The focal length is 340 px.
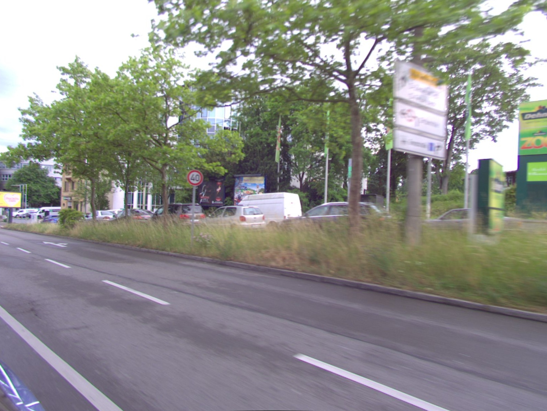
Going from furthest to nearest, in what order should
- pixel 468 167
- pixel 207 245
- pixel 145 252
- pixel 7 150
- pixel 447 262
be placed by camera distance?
pixel 468 167
pixel 7 150
pixel 145 252
pixel 207 245
pixel 447 262

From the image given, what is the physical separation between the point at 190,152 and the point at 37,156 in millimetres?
12656

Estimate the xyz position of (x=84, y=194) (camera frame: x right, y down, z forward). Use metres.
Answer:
(-28.40, -1.70, 51.48)

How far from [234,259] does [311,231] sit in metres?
2.67

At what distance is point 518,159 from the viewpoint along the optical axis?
19.0m

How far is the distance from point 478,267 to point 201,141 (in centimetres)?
1391

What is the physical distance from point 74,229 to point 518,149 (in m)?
27.6

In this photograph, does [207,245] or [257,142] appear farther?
[257,142]

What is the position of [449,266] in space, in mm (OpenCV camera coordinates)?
(3456, 1159, 6689)

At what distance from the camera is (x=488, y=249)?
6.64 m

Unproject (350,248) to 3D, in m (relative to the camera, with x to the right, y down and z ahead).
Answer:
(2.00, 1.07, 8.86)

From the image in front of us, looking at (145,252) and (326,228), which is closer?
(326,228)

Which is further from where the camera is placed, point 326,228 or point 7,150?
point 7,150

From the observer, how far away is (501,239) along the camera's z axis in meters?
7.87

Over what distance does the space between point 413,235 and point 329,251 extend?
2.03m

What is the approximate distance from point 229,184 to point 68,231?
13006 millimetres

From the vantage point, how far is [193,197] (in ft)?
111

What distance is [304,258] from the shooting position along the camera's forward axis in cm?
897

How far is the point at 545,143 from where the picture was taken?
18.3 metres

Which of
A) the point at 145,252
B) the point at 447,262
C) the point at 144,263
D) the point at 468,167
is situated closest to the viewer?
the point at 447,262

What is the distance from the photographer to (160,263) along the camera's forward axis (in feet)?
38.2

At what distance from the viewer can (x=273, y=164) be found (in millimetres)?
29447

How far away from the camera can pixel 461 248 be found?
22.5ft
